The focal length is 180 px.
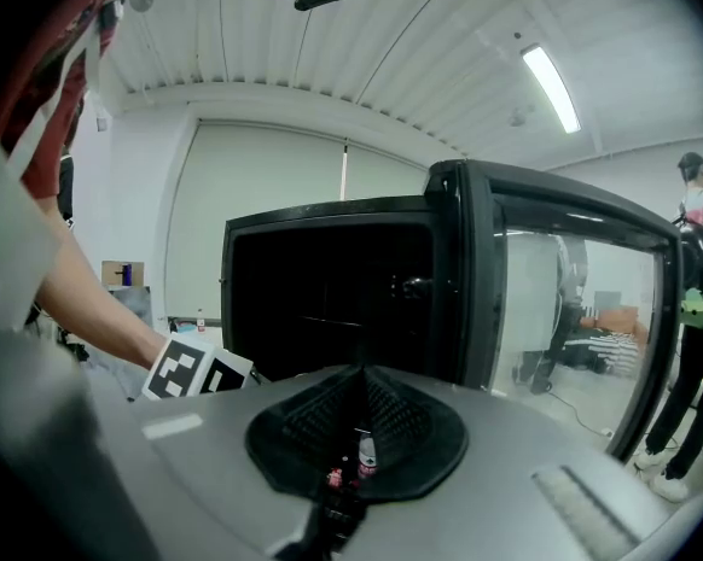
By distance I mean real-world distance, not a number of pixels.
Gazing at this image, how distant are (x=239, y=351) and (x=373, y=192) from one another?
89.28 inches

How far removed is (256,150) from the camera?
162.2 cm

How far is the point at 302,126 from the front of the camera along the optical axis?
1.748 m

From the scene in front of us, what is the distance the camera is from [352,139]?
199.5 cm

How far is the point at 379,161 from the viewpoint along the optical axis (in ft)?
7.076

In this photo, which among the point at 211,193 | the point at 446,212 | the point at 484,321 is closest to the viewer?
the point at 484,321

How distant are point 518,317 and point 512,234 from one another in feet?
0.243

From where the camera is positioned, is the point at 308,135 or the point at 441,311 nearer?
the point at 441,311

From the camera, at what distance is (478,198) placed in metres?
0.103

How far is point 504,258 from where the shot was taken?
11.4 cm

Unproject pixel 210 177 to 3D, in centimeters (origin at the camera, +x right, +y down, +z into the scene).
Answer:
(-146.5, -104.2, 147.7)

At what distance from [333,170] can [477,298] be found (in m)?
2.283

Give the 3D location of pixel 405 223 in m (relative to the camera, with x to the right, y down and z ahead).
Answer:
(0.058, -0.062, 0.189)

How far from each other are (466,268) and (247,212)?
2028 mm

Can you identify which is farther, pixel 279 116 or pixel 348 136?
pixel 348 136

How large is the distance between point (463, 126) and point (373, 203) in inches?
114.65

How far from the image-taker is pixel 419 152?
212.5 centimetres

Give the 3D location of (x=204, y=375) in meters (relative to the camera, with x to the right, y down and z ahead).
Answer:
(-0.125, 0.080, 0.122)

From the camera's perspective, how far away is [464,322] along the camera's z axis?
0.109 metres

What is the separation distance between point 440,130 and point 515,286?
2.995m

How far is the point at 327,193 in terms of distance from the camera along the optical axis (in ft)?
6.373

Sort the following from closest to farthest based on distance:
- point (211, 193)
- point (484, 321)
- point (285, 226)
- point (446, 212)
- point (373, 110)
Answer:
point (484, 321) < point (446, 212) < point (285, 226) < point (211, 193) < point (373, 110)

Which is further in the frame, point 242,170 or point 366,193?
point 366,193
